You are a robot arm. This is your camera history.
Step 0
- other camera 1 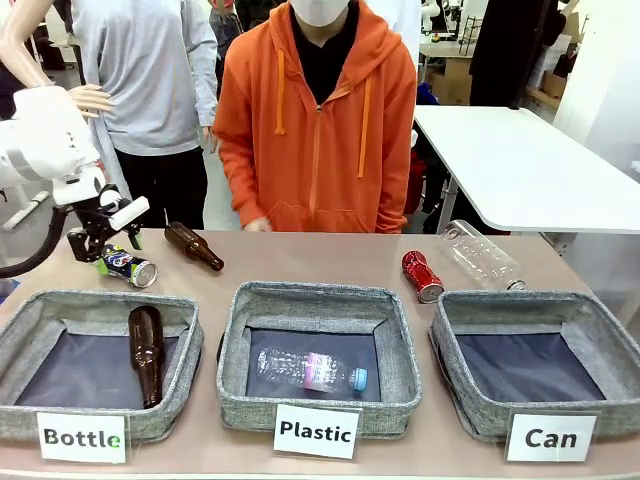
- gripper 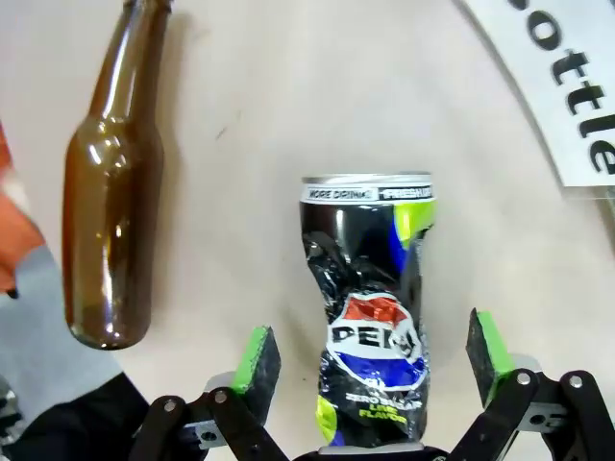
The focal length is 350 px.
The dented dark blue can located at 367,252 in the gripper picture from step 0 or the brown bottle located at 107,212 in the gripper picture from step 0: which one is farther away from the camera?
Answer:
brown bottle
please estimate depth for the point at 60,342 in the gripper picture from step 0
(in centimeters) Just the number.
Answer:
128.4
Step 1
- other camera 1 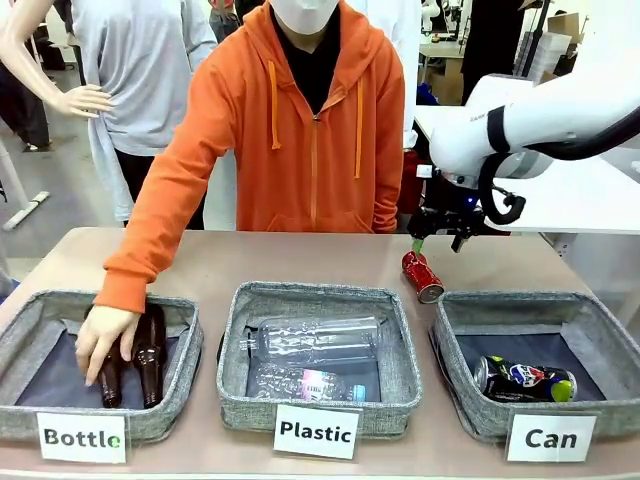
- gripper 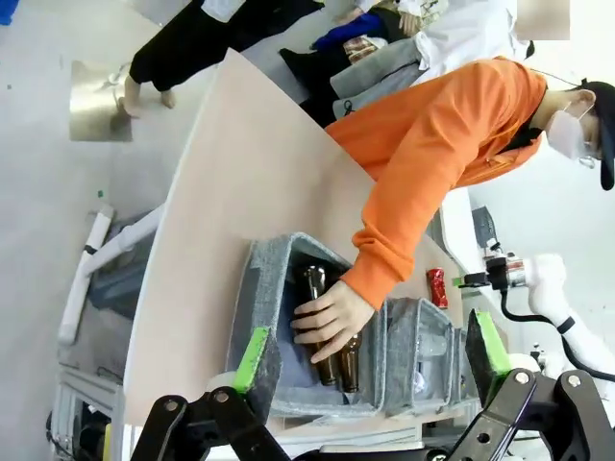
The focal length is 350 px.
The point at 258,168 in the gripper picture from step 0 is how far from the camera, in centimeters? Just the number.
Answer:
16.5
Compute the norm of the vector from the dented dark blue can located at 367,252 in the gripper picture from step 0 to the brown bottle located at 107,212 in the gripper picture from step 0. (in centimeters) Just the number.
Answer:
12.1
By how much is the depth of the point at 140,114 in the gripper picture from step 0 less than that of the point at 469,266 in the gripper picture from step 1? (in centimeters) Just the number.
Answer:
146.7
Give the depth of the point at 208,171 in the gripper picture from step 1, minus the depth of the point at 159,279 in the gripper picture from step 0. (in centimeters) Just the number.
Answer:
28.6
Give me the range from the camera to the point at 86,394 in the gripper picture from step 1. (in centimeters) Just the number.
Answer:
57.5
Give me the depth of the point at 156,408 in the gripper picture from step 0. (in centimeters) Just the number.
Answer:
9.0
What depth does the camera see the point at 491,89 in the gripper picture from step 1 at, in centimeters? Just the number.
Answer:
55.1
